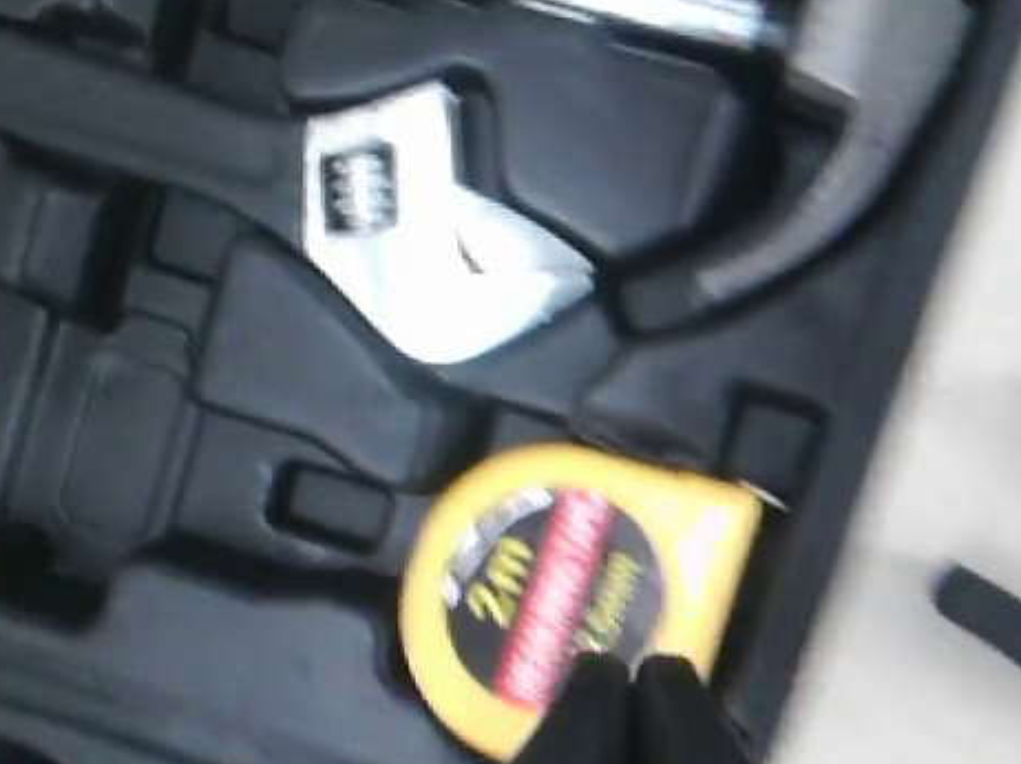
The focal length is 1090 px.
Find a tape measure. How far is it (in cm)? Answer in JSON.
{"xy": [544, 584], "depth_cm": 19.3}
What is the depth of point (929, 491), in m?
0.216
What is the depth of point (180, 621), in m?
0.207
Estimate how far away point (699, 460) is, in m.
0.197
